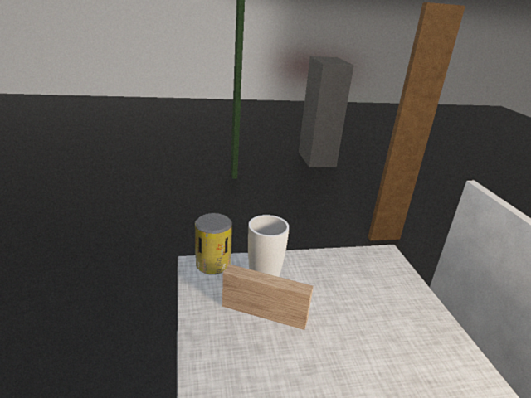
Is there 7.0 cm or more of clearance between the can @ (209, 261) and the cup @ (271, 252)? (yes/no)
no

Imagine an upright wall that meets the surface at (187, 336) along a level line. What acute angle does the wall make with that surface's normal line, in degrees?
about 0°

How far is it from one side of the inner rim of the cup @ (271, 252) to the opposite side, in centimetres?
about 7.1 cm

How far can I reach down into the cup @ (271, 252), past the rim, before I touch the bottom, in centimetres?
about 12.1 cm

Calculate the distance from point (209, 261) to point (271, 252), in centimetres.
about 13.5 cm

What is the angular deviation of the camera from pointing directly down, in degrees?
about 62°

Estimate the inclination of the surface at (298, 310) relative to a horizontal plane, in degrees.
about 90°

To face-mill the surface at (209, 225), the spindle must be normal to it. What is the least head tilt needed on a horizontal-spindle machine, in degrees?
about 90°

